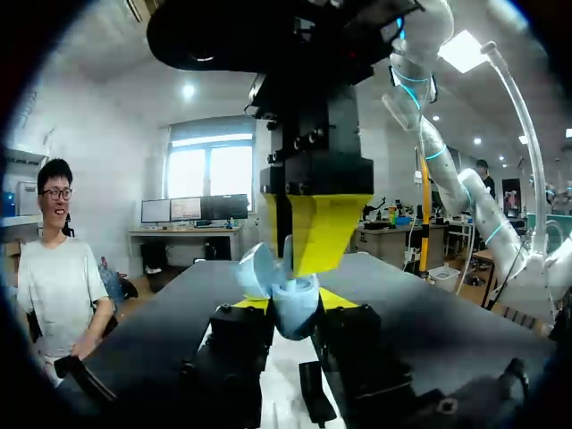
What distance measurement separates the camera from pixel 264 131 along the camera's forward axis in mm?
2782

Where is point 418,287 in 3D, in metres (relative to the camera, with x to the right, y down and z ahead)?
(0.296, 0.164, 0.356)

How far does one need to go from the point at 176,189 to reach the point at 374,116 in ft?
11.951

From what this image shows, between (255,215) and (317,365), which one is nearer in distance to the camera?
(317,365)

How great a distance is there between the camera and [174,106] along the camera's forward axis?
195.9 centimetres

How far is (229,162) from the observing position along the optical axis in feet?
9.195

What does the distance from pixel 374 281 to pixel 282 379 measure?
0.363m

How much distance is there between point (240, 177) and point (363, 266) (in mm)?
2631

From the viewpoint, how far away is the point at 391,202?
2.919 m

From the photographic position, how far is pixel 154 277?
5.418ft

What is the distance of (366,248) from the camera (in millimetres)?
1602

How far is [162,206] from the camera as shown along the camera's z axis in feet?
7.155

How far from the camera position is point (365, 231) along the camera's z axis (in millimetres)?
1600

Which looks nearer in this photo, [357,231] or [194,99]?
[357,231]

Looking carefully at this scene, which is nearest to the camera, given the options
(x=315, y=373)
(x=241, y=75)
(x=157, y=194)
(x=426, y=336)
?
(x=315, y=373)

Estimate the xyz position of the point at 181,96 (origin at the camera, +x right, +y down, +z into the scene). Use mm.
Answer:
(-1512, -1633, 1793)

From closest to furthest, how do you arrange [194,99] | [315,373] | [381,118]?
[315,373]
[194,99]
[381,118]

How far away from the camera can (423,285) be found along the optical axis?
14.20 inches

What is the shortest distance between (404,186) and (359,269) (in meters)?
3.056

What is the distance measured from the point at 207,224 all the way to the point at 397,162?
323.6cm

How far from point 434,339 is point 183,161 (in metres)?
3.432

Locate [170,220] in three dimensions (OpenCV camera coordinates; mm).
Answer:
(-1723, 24, 2202)

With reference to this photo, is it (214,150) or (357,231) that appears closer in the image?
(357,231)
